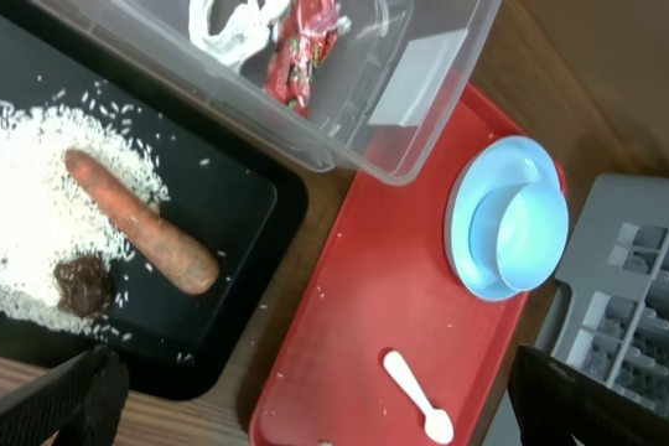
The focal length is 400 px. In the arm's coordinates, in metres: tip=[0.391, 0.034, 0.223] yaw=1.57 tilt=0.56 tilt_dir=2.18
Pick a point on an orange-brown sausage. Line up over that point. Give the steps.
Orange-brown sausage: pixel (183, 260)
Going straight down, the gripper lands at: (178, 231)
Gap right in the image: about 0.001 m
Gap up in the image: about -0.020 m
Image right, in the arm's axes = (cos(yaw), sin(yaw)) = (cos(1.57), sin(1.57)) = (0.001, 1.000)
Image up, in the arm's axes = (-sin(yaw), cos(yaw)) = (-1.000, 0.001)
Move = gap right * image right + gap up * image up = 0.001 * (0.001, 1.000) + (-0.020) * (-1.000, 0.001) = (0.020, 0.001) m
Goal = tip + move = (0.391, 0.034) + (0.020, 0.001) = (0.411, 0.035) m
Length of the move = sqrt(0.020^2 + 0.001^2) = 0.02002 m
Lined up before the move (within 0.02 m)? 0.02002 >= 0.02, so no
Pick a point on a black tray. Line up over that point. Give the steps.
Black tray: pixel (238, 196)
Going straight down, the gripper lands at: (178, 231)
Gap right in the image: about 0.049 m
Gap up in the image: about 0.021 m
Image right, in the arm's axes = (cos(yaw), sin(yaw)) = (cos(1.57), sin(1.57)) = (0.001, 1.000)
Image up, in the arm's axes = (-sin(yaw), cos(yaw)) = (-1.000, 0.001)
Move = gap right * image right + gap up * image up = 0.049 * (0.001, 1.000) + 0.021 * (-1.000, 0.001) = (-0.021, 0.049) m
Goal = tip + move = (0.391, 0.034) + (-0.021, 0.049) = (0.370, 0.083) m
Length of the move = sqrt((-0.021)^2 + 0.049^2) = 0.053 m
Lined up before the move (within 0.02 m)? 0.053 >= 0.02, so no
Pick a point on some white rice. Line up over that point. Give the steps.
White rice: pixel (35, 223)
Going straight down, the gripper lands at: (178, 231)
Gap right in the image: about -0.087 m
Gap up in the image: about 0.007 m
Image right, in the arm's axes = (cos(yaw), sin(yaw)) = (cos(1.57), sin(1.57)) = (0.001, 1.000)
Image up, in the arm's axes = (-sin(yaw), cos(yaw)) = (-1.000, 0.001)
Move = gap right * image right + gap up * image up = -0.087 * (0.001, 1.000) + 0.007 * (-1.000, 0.001) = (-0.007, -0.087) m
Goal = tip + move = (0.391, 0.034) + (-0.007, -0.087) = (0.384, -0.053) m
Length of the move = sqrt((-0.007)^2 + (-0.087)^2) = 0.087 m
Lined up before the move (within 0.02 m)? 0.087 >= 0.02, so no
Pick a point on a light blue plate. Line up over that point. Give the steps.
Light blue plate: pixel (511, 162)
Going straight down, the gripper lands at: (178, 231)
Gap right in the image: about 0.362 m
Gap up in the image: about 0.052 m
Image right, in the arm's axes = (cos(yaw), sin(yaw)) = (cos(1.57), sin(1.57)) = (0.001, 1.000)
Image up, in the arm's axes = (-sin(yaw), cos(yaw)) = (-1.000, 0.001)
Move = gap right * image right + gap up * image up = 0.362 * (0.001, 1.000) + 0.052 * (-1.000, 0.001) = (-0.052, 0.362) m
Goal = tip + move = (0.391, 0.034) + (-0.052, 0.362) = (0.339, 0.396) m
Length of the move = sqrt((-0.052)^2 + 0.362^2) = 0.366 m
Lined up before the move (within 0.02 m)? 0.366 >= 0.02, so no
